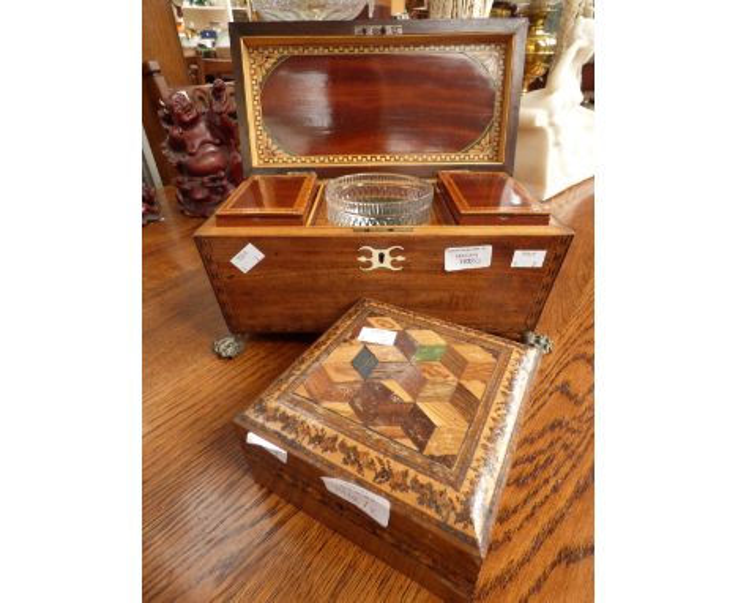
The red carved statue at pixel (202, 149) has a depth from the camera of 62.4 cm.
